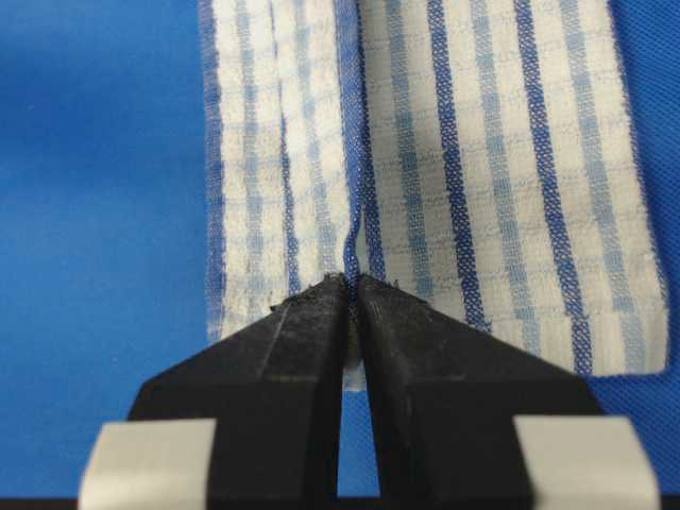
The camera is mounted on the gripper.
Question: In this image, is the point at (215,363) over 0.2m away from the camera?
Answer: nope

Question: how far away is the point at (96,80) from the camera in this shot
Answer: 0.254m

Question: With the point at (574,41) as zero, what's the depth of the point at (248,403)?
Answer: -0.120m

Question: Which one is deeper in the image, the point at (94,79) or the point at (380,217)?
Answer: the point at (94,79)

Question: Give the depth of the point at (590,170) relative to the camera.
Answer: 0.201m

